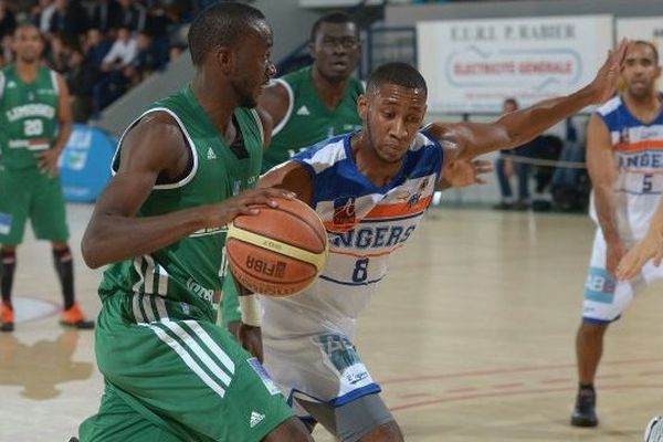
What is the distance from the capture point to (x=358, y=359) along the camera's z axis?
17.0 ft

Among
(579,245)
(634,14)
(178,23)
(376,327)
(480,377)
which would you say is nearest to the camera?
(480,377)

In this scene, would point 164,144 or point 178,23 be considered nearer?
point 164,144

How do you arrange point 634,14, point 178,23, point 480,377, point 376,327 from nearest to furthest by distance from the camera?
point 480,377
point 376,327
point 634,14
point 178,23

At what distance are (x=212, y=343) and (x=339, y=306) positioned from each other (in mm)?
1075

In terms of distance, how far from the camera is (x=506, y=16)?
19484 mm

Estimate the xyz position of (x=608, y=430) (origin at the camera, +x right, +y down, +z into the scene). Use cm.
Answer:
(145, 110, 715)

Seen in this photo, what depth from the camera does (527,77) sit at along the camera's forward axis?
60.1 feet

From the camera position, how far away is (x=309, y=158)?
16.7 feet

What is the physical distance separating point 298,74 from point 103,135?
12.1 m

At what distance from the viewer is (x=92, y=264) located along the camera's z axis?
4.07 metres

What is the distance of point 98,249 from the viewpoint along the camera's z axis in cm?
403

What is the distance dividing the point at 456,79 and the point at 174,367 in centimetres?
1496

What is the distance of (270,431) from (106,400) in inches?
24.0

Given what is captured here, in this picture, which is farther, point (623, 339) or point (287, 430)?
point (623, 339)

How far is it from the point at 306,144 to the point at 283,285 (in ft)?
11.2

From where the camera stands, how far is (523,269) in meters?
13.2

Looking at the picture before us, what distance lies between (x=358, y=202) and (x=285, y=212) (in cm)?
91

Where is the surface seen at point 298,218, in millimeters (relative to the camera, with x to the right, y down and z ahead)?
(-102, -9, 4262)

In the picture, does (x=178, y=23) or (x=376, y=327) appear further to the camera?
(x=178, y=23)

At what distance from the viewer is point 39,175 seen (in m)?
10.3

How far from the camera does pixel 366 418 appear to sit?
4941mm

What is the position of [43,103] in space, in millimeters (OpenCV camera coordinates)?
(-2214, -905, 10484)
